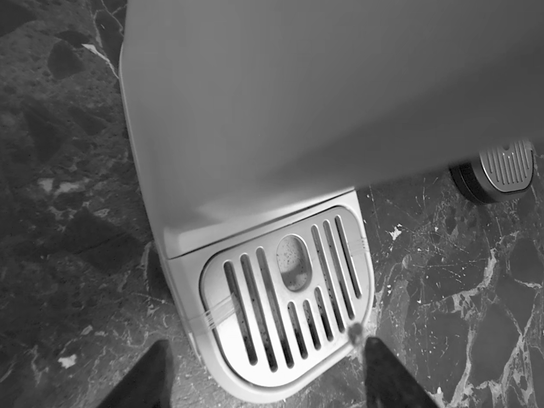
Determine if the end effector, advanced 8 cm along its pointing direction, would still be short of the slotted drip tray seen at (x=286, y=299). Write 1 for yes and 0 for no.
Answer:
0
